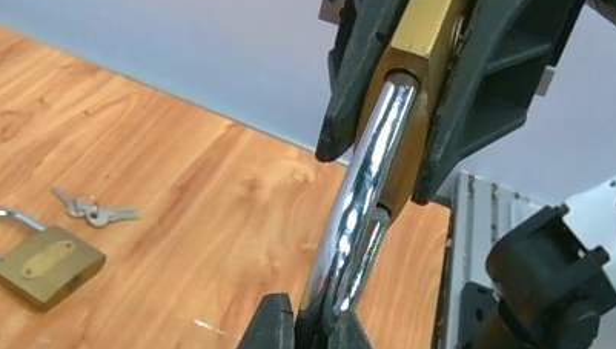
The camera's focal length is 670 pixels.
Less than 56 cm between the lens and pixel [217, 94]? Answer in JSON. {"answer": false}
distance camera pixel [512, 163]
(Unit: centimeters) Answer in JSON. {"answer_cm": 79}
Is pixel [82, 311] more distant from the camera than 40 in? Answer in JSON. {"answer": false}
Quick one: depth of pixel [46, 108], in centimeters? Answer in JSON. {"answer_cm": 66}
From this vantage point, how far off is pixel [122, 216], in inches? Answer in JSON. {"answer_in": 22}
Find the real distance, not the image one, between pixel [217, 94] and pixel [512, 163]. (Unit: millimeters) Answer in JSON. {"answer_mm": 366}
